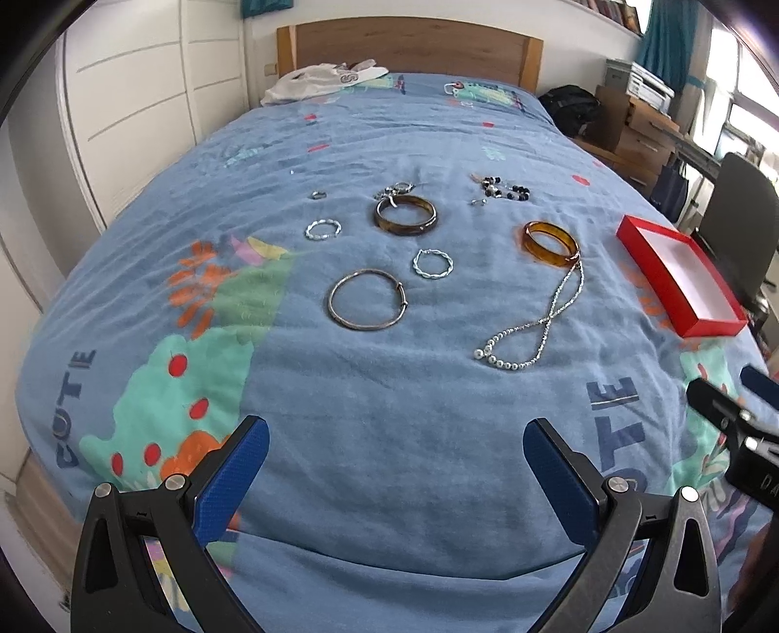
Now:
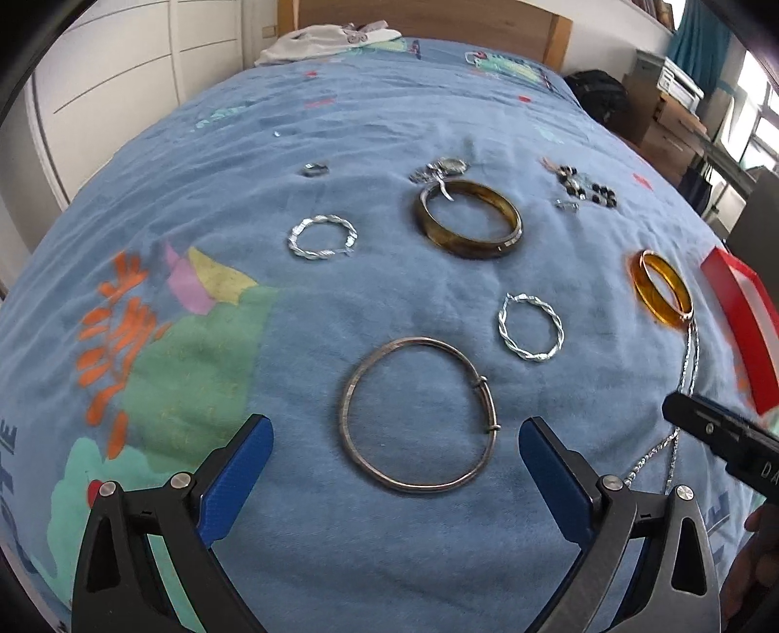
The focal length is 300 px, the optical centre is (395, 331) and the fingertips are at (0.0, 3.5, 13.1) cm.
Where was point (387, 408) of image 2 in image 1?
[351, 296]
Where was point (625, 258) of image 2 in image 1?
[516, 227]
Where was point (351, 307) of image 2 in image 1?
[336, 256]
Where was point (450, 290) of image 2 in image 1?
[387, 249]
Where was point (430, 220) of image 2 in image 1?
[379, 218]
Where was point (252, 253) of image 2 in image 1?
[286, 238]
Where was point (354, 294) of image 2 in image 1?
[337, 251]
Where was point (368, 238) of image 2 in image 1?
[347, 229]
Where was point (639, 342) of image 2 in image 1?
[511, 269]
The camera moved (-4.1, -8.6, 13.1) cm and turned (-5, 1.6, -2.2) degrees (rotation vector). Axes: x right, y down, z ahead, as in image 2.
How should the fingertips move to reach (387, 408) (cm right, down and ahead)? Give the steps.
Match in image 1: (351, 296)
Lens distortion: small
With the camera's turn undone = (351, 296) rotated by (5, -1.6, 2.2) degrees = (344, 267)
Shift in y = 267 - 408 = -141 px
Pixels from centre = 267 - 331 = -64 px
Depth = (focal length · move down - pixels from centre · move ahead) / shift = (300 · (-8.6) - (-64) · 13.1) / (-141) = (-2580 - (-838.4)) / (-141) = -1741.6 / (-141) = 12.4 cm
Right of the camera = (x - centre x) · depth / focal length = (387 - 395) · 12.4 / 300 = -0.3 cm
Down from the camera = (y - centre y) · depth / focal length = (408 - 331) · 12.4 / 300 = 3.2 cm
Offset = (right, down, depth) - fingertips = (-0.3, 3.2, 12.4) - (0.0, 3.5, 13.1) = (-0.3, -0.3, -0.7) cm
Between the fingers? yes
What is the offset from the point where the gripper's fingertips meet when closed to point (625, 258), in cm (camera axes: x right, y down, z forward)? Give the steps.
Match in image 1: (516, 227)
Lens distortion: too large to triangulate
Estimated depth ≈ 17.9 cm
Right of the camera ≈ 18.1 cm
Down from the camera ≈ -5.7 cm
Offset = (right, down, depth) - fingertips = (18.1, -5.7, 17.9) - (0.0, 3.5, 13.1) = (18.1, -9.2, 4.8) cm
Between the fingers? no
